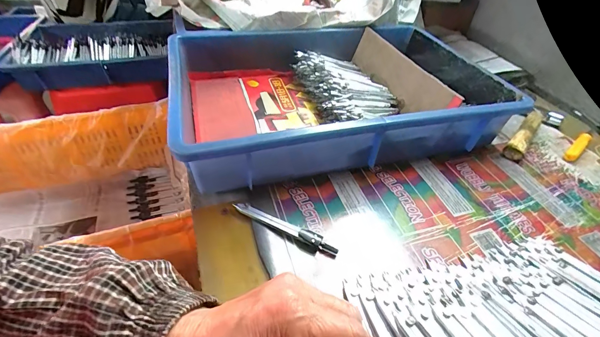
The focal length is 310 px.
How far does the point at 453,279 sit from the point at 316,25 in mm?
424

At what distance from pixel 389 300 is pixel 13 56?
99.7 centimetres

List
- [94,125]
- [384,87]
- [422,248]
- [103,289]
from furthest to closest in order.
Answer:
[94,125] > [384,87] > [422,248] > [103,289]

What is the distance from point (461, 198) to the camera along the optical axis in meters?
0.365

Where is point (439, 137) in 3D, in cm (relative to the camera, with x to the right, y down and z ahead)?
(17.6, -3.9, 38.9)

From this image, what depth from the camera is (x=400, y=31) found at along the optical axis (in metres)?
0.575

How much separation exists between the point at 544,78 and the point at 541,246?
0.399 meters

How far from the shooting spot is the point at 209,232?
33.4cm

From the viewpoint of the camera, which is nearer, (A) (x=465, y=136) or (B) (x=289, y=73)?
(A) (x=465, y=136)

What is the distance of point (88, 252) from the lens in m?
0.244

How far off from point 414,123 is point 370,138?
51mm

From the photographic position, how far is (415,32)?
21.63 inches

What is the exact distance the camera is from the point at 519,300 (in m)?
0.251

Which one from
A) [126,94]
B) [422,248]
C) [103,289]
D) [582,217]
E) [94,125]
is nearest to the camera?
[103,289]

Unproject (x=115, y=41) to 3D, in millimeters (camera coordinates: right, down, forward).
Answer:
(-500, -344, 836)

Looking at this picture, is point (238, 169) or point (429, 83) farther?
point (429, 83)

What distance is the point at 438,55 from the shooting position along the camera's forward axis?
51.6 cm

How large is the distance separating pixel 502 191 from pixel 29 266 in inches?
18.37

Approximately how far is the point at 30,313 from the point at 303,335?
0.186 m

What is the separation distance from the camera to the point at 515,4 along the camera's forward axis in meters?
0.570

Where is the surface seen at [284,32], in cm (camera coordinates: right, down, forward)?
(-2.4, -22.1, 50.2)

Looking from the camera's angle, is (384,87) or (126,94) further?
(126,94)

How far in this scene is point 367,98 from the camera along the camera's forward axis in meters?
0.439
